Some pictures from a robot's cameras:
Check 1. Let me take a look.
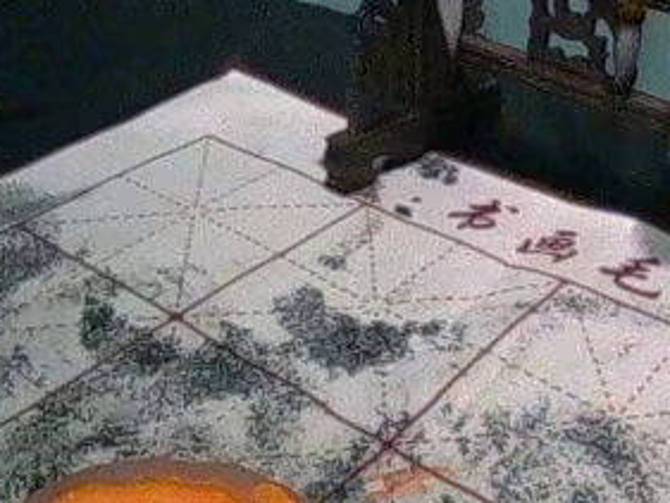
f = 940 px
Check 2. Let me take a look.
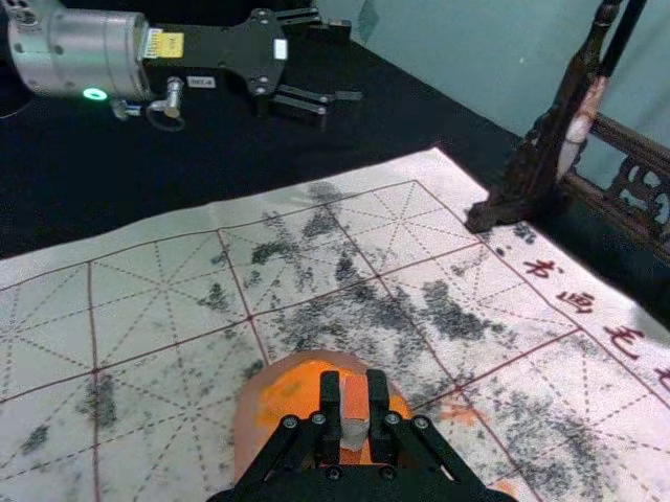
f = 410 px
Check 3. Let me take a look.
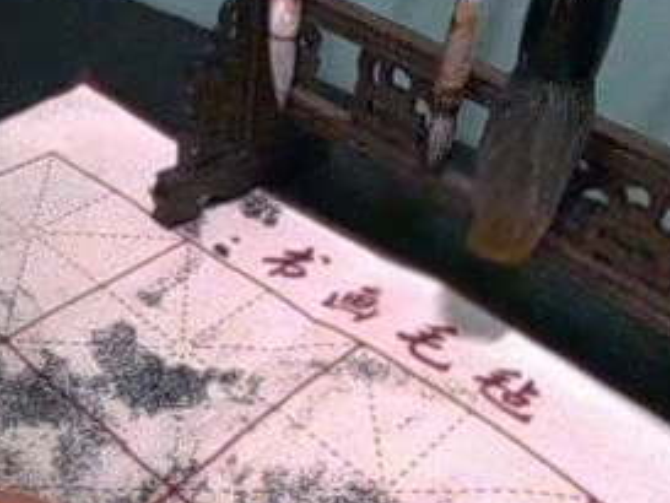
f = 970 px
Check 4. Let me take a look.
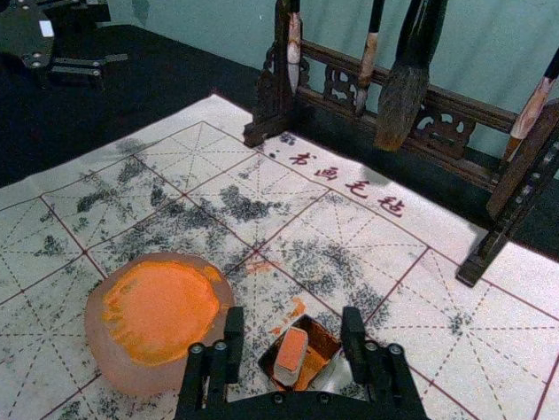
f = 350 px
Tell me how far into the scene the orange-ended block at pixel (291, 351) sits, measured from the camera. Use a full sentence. The orange-ended block at pixel (291, 351) lies at roughly 14.7 cm from the camera.
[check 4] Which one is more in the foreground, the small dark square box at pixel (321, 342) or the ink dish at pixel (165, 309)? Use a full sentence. Looking at the small dark square box at pixel (321, 342) and the ink dish at pixel (165, 309), what sits nearer the lens is the small dark square box.
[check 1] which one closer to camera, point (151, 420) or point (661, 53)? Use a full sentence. Looking at point (151, 420) and point (661, 53), the camera sits closer to point (151, 420).
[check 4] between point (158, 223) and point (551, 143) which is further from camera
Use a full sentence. Of point (158, 223) and point (551, 143), the more remote from the camera is point (158, 223).
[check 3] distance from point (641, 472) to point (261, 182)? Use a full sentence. The straight-line distance between point (641, 472) and point (261, 182) is 21.3 cm.
